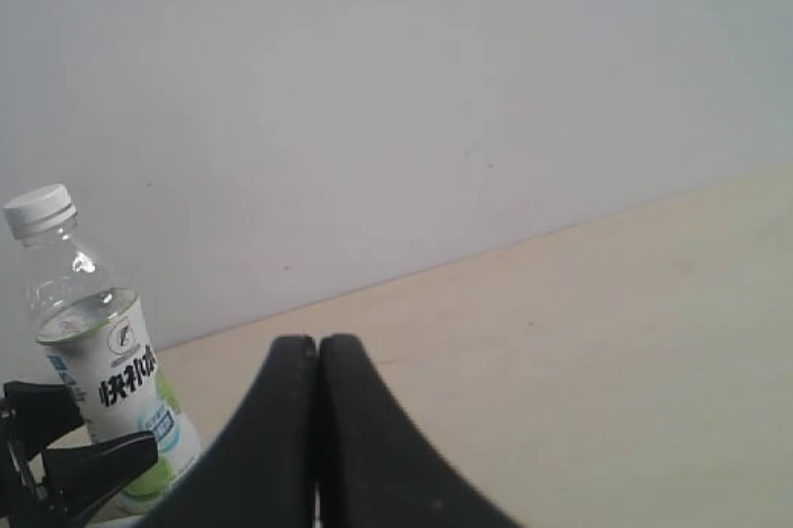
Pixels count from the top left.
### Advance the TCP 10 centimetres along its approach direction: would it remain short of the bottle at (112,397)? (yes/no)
yes

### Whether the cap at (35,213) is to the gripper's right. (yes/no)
no

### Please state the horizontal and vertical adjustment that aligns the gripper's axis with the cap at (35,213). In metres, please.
0.159 metres left and 0.100 metres down

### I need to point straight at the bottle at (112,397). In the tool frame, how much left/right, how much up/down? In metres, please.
0.121 metres left and 0.216 metres down

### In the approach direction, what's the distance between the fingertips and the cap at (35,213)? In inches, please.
12.3 inches

